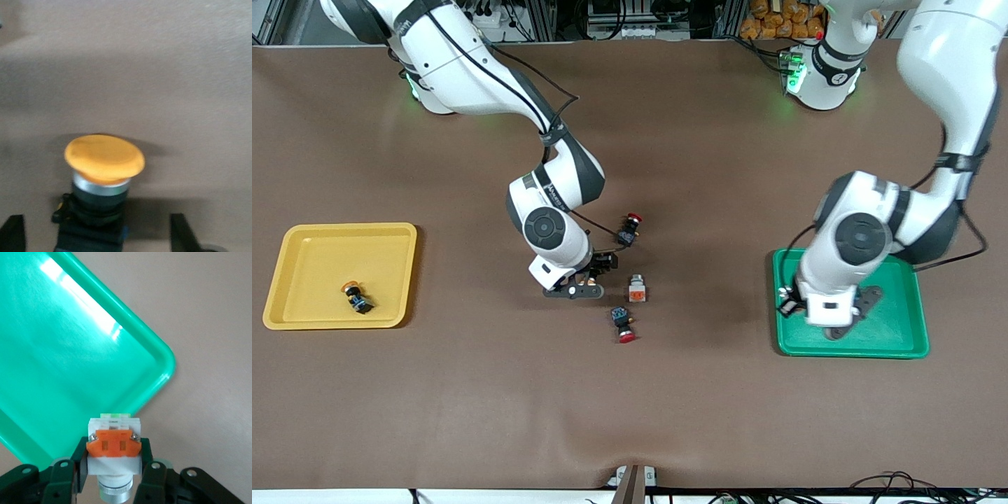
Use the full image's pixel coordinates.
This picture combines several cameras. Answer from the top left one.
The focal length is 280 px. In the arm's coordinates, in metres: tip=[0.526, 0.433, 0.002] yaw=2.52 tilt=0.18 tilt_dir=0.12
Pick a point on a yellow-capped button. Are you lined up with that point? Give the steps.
Yellow-capped button: pixel (98, 198)
Spot straight below the gripper: (97, 221)
Error right in the picture ≈ 0.006 m
Error up in the picture ≈ 0.028 m
Picture right, in the arm's axes = (cos(yaw), sin(yaw)) = (cos(2.52), sin(2.52)) = (-0.813, 0.582)
Picture up, in the arm's axes = (-sin(yaw), cos(yaw)) = (-0.582, -0.813)
Move = error right × picture right + error up × picture up = 0.006 × (-0.813, 0.582) + 0.028 × (-0.582, -0.813) = (-0.021, -0.019) m
Goal = tip + move = (0.526, 0.433) + (-0.021, -0.019) = (0.505, 0.414) m
Distance to move = √((-0.021)² + (-0.019)²) = 0.028 m
Lined up (within 0.02 m)? 0.028 ≥ 0.02, so no
